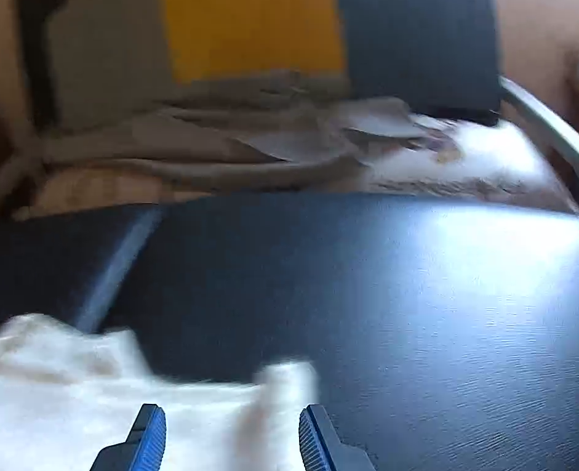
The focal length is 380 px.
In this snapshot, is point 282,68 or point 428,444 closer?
point 428,444

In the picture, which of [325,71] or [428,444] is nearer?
[428,444]

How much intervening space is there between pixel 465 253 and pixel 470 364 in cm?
10.6

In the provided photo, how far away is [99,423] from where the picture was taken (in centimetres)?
19.0

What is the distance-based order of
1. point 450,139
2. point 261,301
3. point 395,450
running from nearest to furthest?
1. point 395,450
2. point 261,301
3. point 450,139

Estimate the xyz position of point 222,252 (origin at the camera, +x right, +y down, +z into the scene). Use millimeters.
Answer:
(-57, 15, 322)

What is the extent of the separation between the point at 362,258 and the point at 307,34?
638 mm

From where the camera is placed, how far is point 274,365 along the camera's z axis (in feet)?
0.742

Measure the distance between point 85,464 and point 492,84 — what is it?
94.7 centimetres

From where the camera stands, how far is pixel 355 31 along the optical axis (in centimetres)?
72.8

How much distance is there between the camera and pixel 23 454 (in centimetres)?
16.7

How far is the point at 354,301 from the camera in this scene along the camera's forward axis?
0.864ft

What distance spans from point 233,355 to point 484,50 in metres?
0.846

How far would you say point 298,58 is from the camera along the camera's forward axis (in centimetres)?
76.3

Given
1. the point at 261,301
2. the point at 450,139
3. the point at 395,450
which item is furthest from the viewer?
the point at 450,139

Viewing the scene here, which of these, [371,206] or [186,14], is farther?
[186,14]

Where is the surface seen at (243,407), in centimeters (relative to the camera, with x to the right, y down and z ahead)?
(-2.5, 9.8, 20.0)

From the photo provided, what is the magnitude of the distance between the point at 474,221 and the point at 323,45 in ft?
1.923

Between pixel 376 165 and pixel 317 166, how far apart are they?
0.321 feet

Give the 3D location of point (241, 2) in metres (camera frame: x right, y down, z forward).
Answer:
(-0.081, -0.531, 0.730)

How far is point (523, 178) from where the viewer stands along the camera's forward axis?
1.867 feet

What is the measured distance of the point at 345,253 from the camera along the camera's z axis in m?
0.304

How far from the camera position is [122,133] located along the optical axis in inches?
28.72
